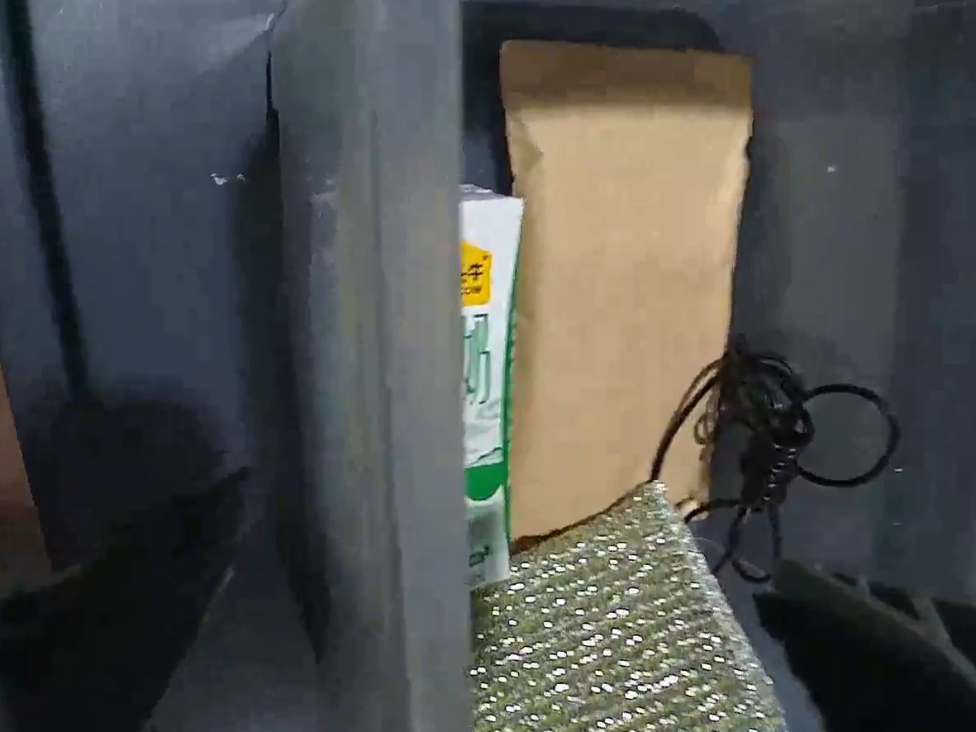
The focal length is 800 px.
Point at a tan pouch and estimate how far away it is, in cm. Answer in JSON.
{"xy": [627, 144], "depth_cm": 26.1}
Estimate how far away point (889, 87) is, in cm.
23.9
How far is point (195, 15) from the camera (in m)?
0.215
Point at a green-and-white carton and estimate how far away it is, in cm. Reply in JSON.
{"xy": [488, 217], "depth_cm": 23.0}
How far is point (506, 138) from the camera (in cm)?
25.0
